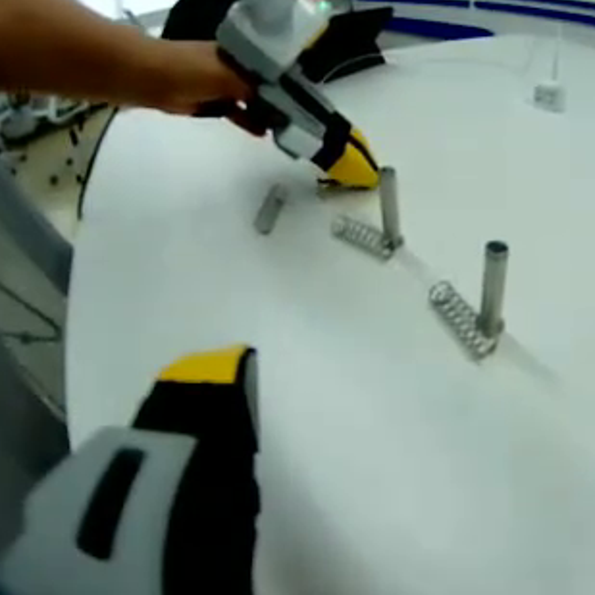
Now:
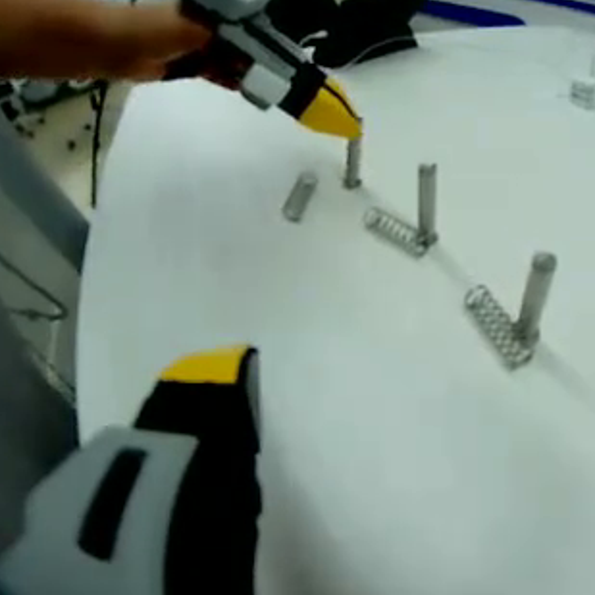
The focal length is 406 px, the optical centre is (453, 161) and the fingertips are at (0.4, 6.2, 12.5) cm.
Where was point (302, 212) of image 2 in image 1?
[272, 225]
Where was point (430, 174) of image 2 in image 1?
[389, 176]
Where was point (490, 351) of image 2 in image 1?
[455, 344]
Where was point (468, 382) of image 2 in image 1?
[436, 373]
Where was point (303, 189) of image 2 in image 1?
[273, 204]
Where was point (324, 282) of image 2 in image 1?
[296, 288]
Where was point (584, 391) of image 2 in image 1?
[552, 379]
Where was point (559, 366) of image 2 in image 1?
[525, 355]
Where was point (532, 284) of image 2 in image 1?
[489, 272]
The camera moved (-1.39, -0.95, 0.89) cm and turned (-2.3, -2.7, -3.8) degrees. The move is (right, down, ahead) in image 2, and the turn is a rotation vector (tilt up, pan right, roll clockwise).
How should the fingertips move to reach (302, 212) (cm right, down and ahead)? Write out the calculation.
In image 1: (272, 225)
Lens distortion: too large to triangulate
Estimated depth ≈ 28.7 cm
Right of the camera ≈ -11.3 cm
Down from the camera ≈ 3.8 cm
From the fingertips = (right, down, depth) − fingertips = (-11.3, 3.8, 28.7) − (0.4, 6.2, 12.5) = (-11.7, -2.4, 16.2) cm
If I closed now, would that point be between the fingertips? no
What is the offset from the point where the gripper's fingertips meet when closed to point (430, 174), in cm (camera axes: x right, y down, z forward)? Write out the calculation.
In image 1: (389, 176)
Lens distortion: small
With the camera's turn undone = (389, 176) rotated by (2.3, 2.7, 3.8) degrees = (408, 156)
Disparity in x = 408 − 430 = -22 px
Pixels from centre = 408 − 453 = -45 px
Depth = (focal length × move right − pixels from centre × move ahead) ÷ disparity = (406 × (-1.39) − (-45) × 0.89) ÷ (-22) = (-564.34 − (-40.05)) ÷ (-22) = -524.29 ÷ (-22) = 23.8 cm
Right of the camera = (x − centre x) × depth ÷ focal length = (430 − 453) × 23.8 ÷ 406 = -1.3 cm
Down from the camera = (y − centre y) × depth ÷ focal length = (174 − 161) × 23.8 ÷ 406 = 0.8 cm
From the fingertips = (right, down, depth) − fingertips = (-1.3, 0.8, 23.8) − (0.4, 6.2, 12.5) = (-1.7, -5.4, 11.3) cm
If I closed now, would that point be between the fingertips? no
